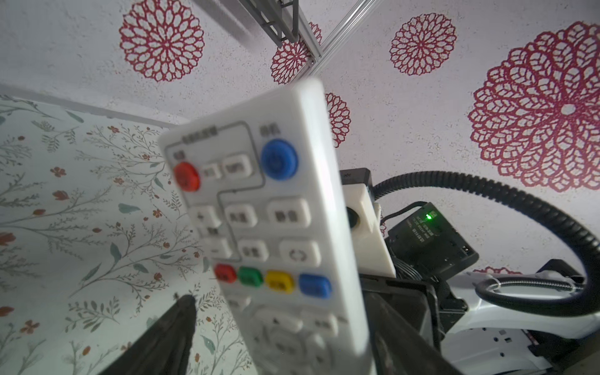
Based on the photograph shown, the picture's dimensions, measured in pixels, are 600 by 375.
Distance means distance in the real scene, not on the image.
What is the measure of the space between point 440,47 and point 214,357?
2.957 ft

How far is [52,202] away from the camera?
0.927 ft

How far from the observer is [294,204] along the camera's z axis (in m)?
0.06

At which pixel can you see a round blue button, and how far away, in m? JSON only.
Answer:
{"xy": [279, 158], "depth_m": 0.058}

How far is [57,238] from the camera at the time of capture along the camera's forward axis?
0.867 feet

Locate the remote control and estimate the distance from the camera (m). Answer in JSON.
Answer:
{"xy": [276, 227], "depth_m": 0.068}

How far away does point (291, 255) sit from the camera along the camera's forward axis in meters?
0.07

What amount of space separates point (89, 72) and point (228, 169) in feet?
1.74

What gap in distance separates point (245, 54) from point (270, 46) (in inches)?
3.31

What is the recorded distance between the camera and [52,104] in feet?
1.20

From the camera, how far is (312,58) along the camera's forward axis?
29.57 inches

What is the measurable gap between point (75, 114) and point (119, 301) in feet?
1.08

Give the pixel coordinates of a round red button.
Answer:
(187, 177)

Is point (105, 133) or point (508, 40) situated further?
point (508, 40)

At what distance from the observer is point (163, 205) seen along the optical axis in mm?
406

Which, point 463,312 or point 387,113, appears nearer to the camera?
point 463,312

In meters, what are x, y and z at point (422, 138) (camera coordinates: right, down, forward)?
(0.439, -0.139, 0.656)

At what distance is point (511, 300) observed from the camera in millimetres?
251

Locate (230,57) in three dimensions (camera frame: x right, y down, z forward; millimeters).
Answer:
(-139, -324, 569)

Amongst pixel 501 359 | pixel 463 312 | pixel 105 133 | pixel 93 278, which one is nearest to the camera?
pixel 463 312
